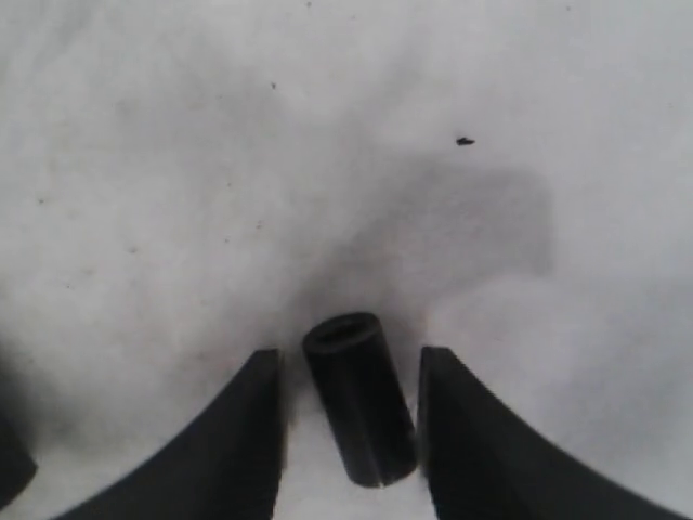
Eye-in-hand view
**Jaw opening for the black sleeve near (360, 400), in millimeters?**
18

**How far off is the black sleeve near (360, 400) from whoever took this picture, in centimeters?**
11.6

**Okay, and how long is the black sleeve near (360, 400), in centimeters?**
3.8

